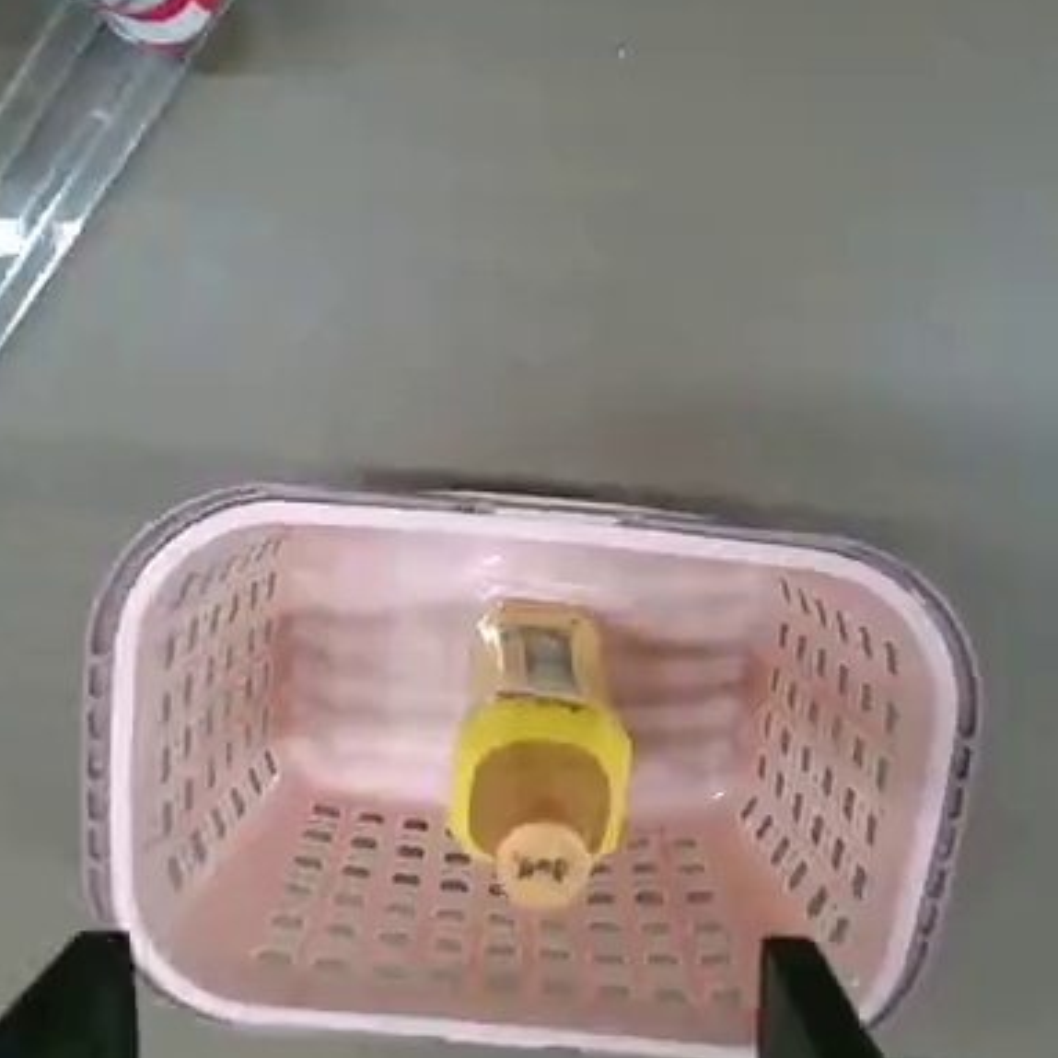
camera fixed. does the pink basket at pixel (175, 755) move left or right to get centred horizontally? right
Across the image, toward the yellow drink, which way does the pink basket at pixel (175, 755) need to go? Left or right? right
Suppose the fingers open to 0.5 meters. Is the pink basket at pixel (175, 755) too wide to slip between them? Yes or no? No.
